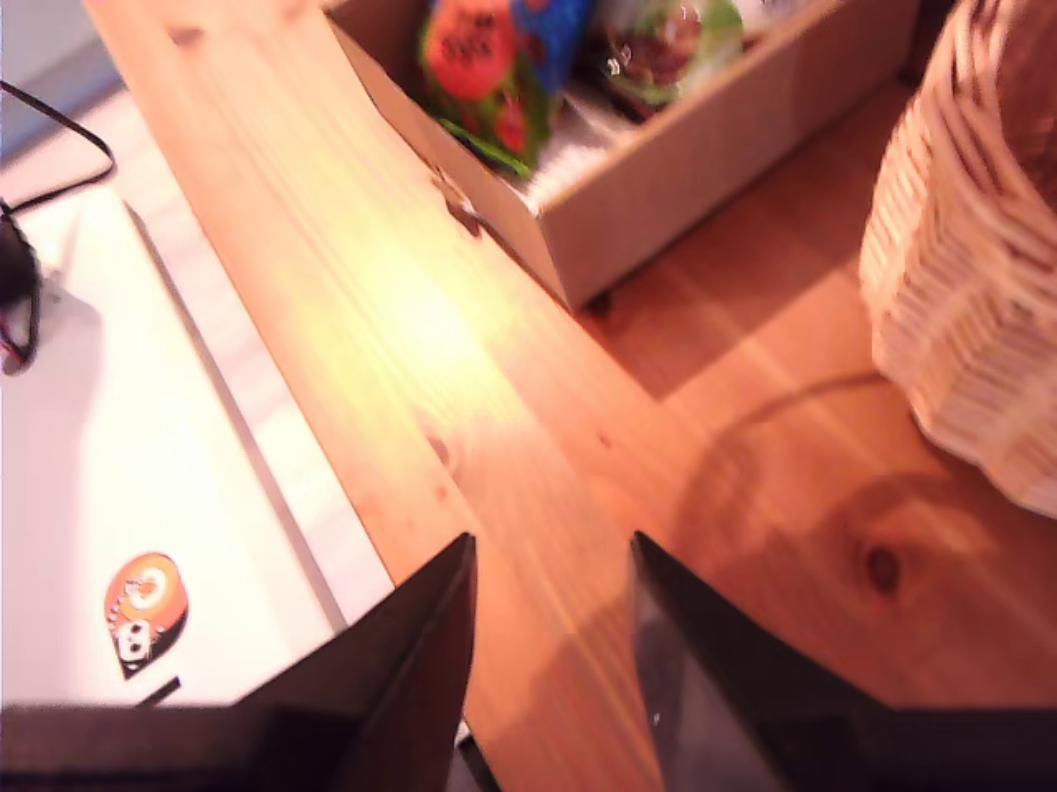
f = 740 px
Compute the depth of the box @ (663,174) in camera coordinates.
About 30.9 centimetres.
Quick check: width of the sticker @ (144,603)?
About 3.7 centimetres.
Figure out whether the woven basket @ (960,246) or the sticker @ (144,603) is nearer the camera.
The woven basket.
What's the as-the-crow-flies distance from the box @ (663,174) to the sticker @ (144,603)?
About 28.4 centimetres.
